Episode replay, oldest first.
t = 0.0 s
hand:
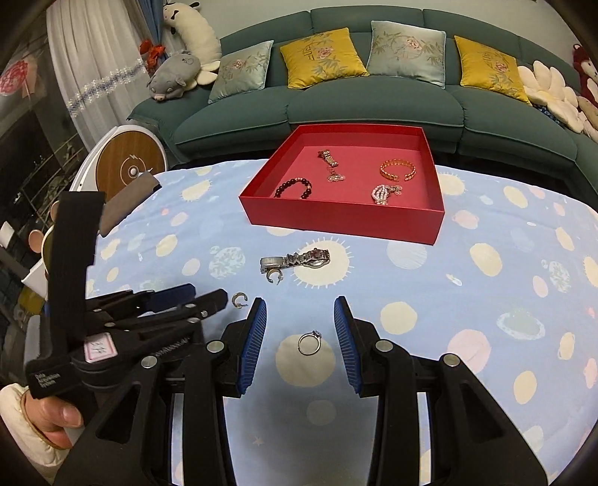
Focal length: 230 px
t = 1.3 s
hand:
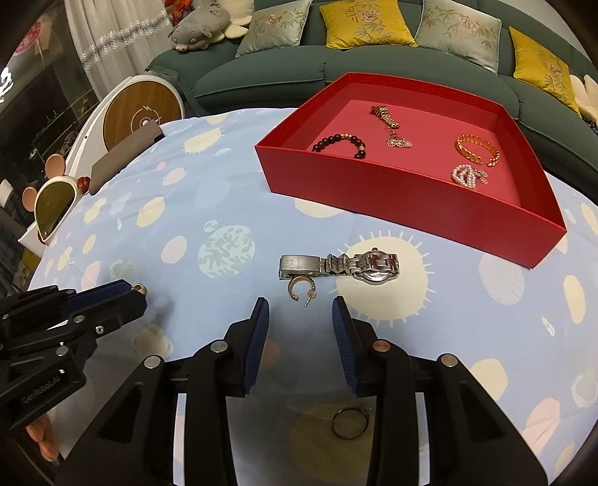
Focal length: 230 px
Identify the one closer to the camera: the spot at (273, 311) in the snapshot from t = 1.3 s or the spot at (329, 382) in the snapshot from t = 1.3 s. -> the spot at (329, 382) in the snapshot from t = 1.3 s
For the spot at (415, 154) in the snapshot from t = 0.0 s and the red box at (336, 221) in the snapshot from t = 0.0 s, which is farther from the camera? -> the spot at (415, 154) in the snapshot from t = 0.0 s
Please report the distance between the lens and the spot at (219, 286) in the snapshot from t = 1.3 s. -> 15.6 centimeters
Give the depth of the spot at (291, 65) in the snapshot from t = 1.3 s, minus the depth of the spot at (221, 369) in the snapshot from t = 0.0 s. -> 61.7 centimeters
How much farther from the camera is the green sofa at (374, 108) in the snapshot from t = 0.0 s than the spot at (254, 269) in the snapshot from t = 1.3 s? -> 54.4 centimeters
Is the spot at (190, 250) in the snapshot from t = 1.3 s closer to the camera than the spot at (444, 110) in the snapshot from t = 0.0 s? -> yes
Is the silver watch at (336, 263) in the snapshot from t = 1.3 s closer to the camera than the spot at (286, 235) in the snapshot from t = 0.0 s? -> yes
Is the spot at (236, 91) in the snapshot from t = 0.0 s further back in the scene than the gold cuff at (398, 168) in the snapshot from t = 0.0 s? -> yes
